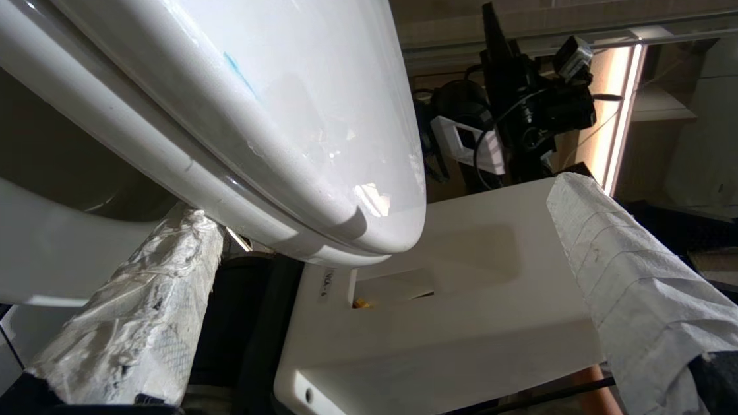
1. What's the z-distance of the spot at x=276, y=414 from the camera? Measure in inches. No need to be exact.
13 inches
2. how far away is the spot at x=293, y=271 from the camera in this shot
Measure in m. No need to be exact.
0.42 metres
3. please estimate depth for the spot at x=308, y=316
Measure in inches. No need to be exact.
15 inches
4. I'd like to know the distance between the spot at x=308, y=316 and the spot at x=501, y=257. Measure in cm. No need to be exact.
17 centimetres
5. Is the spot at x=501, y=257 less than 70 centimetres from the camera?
Yes
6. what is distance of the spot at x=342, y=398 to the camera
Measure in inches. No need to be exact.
14 inches
